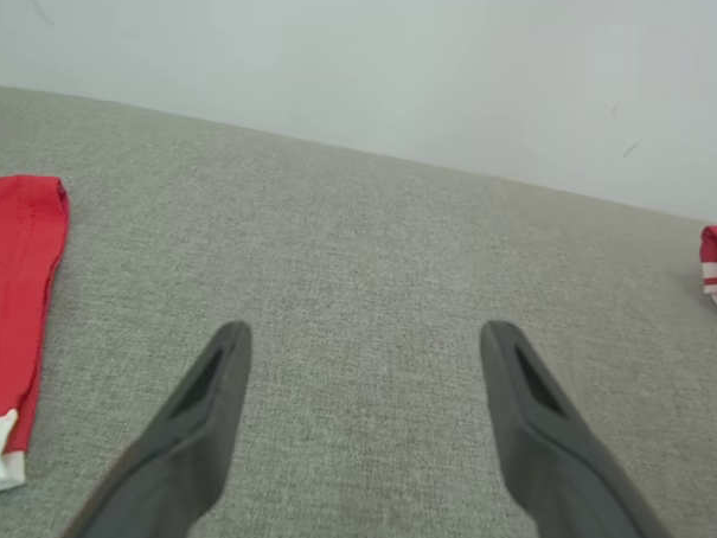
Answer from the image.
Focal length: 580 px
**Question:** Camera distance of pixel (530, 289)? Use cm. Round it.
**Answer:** 26

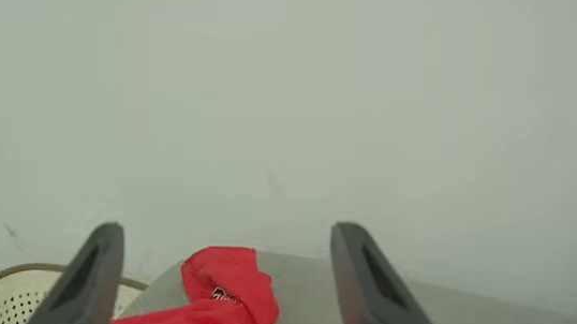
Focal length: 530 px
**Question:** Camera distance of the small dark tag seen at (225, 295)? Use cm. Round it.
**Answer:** 40

